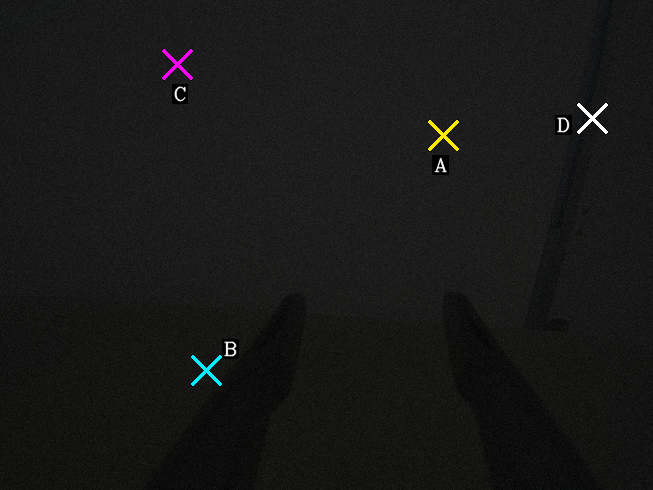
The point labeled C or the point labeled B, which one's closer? point labeled B
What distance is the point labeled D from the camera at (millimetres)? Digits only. 449
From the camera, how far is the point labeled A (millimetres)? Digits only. 488
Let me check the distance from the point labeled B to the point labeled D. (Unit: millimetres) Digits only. 612
